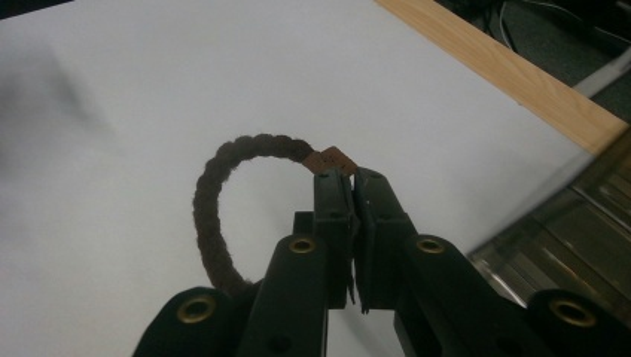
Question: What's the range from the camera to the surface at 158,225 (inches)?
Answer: Approximately 9.2 inches.

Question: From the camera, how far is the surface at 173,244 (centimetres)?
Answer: Approximately 22.7 centimetres.

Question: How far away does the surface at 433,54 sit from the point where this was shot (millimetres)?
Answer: Approximately 344 millimetres.

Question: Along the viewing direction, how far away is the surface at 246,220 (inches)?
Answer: Approximately 9.4 inches.

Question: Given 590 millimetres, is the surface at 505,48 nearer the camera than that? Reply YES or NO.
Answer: YES.

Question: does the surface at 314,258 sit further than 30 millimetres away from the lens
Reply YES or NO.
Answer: YES.

